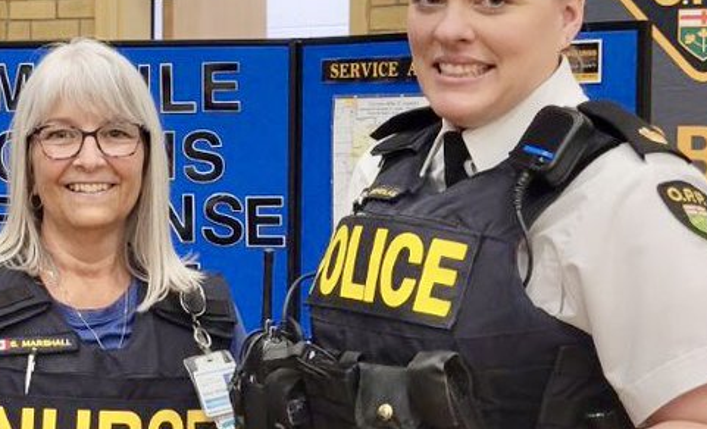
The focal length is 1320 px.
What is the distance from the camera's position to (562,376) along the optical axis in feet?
4.21

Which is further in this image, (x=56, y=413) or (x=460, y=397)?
(x=56, y=413)

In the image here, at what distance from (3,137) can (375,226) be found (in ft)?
8.07

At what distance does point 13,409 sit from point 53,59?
17.7 inches

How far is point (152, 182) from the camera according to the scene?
1.77m

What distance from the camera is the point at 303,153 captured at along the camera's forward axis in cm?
343

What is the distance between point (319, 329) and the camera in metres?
1.47

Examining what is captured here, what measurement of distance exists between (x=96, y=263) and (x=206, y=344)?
187 mm

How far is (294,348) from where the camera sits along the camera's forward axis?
4.57 ft

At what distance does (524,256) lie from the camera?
1.31 meters

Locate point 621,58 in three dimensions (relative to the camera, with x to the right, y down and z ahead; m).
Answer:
(0.63, -0.36, 3.17)

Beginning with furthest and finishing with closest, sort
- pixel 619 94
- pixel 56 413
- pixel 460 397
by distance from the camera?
pixel 619 94
pixel 56 413
pixel 460 397

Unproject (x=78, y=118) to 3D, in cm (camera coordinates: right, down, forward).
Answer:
(-35, -12, 168)

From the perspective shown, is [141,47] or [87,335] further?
[141,47]

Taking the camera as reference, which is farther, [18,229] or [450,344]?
[18,229]

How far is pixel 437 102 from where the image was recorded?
141 cm

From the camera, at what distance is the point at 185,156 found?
11.6ft

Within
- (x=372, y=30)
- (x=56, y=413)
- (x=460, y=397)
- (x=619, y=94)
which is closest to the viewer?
(x=460, y=397)

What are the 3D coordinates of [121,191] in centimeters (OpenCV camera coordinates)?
(-30, -3, 171)

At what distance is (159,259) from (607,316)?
0.72 metres

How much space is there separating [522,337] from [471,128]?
0.26m

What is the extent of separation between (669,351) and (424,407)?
231mm

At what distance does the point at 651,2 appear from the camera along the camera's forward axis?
3.90m
